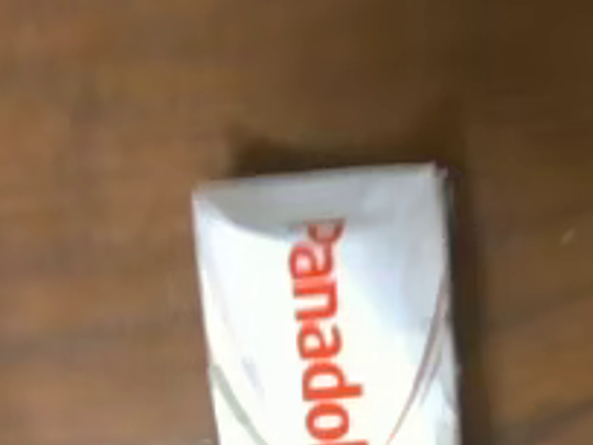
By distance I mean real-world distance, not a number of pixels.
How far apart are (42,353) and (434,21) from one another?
113mm

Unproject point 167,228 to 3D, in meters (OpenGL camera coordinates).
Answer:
(-0.027, -0.002, -0.214)

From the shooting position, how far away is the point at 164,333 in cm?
21.2

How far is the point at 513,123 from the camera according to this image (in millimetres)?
205

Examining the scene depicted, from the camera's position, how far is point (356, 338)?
6.99 inches

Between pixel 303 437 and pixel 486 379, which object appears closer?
pixel 303 437

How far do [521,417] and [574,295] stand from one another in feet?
0.096

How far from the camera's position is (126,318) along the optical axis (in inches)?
8.41

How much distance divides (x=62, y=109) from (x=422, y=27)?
0.264 feet

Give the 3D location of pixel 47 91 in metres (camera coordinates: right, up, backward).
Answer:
(-0.053, 0.028, -0.219)

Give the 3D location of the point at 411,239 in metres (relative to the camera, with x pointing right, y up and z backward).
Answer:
(0.022, -0.003, -0.180)

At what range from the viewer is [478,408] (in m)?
0.202

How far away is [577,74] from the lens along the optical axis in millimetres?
204

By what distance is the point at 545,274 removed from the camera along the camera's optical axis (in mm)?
202

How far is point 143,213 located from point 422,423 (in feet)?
0.262

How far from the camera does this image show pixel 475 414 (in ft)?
0.663

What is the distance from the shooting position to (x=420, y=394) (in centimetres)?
17.4

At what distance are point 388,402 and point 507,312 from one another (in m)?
0.042

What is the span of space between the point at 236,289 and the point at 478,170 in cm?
6.0
